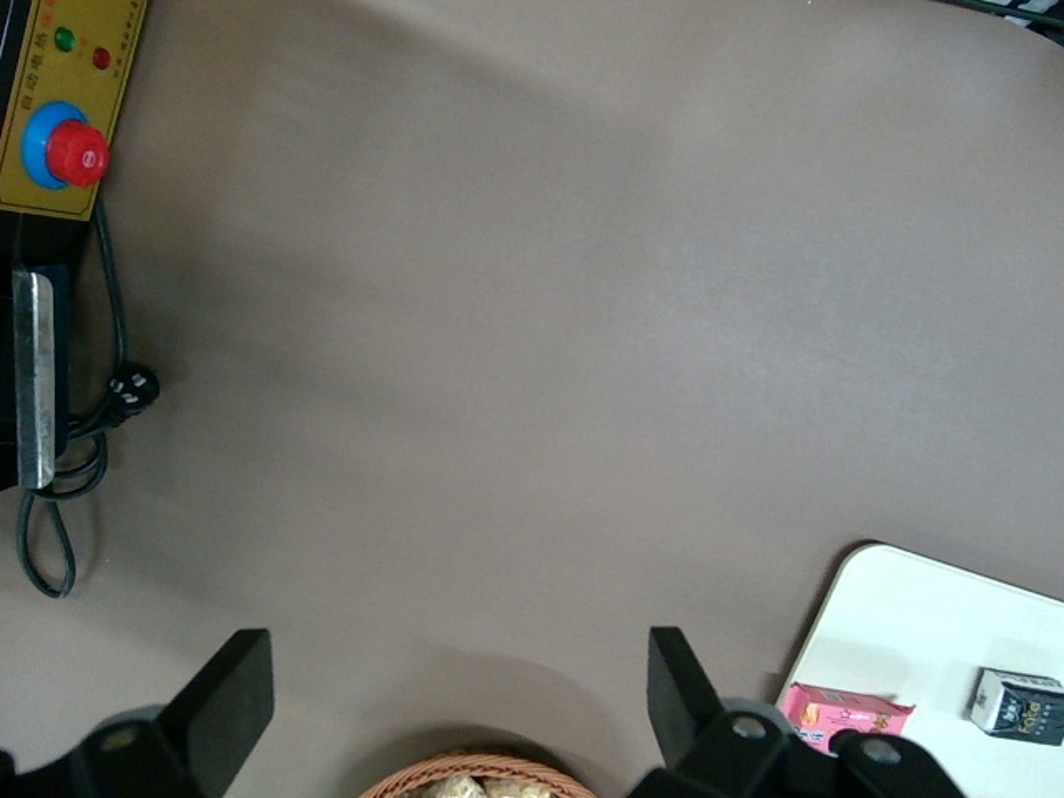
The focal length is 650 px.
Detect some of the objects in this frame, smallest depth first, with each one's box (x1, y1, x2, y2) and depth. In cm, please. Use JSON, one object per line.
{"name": "yellow control box", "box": [0, 0, 148, 219], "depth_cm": 43.4}
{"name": "wicker basket", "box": [361, 751, 595, 798], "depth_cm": 53.7}
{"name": "pink box", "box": [781, 683, 914, 753], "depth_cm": 55.1}
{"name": "white tray", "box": [786, 544, 1064, 798], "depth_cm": 55.5}

